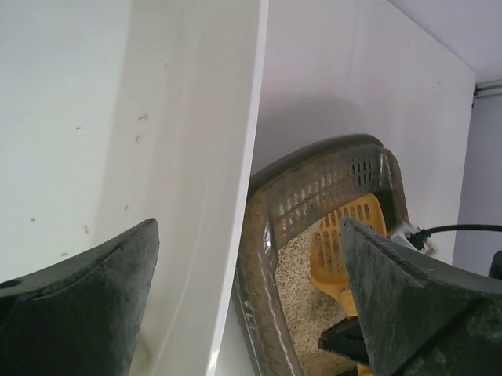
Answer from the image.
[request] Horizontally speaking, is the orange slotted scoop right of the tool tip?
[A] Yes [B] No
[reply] [A]
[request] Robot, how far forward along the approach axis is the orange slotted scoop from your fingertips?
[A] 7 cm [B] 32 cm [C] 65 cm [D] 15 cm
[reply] [A]
